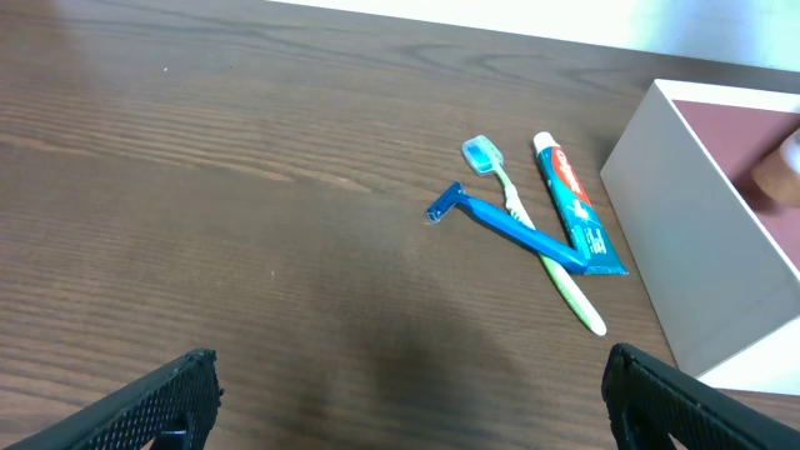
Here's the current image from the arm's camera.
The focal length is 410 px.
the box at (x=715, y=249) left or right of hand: Right
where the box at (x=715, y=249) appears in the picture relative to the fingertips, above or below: Above
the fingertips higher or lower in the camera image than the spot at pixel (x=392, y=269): Lower
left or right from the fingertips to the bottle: Right
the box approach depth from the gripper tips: 12 centimetres
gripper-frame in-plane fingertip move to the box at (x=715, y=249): 17 centimetres to the right, 4 centimetres down
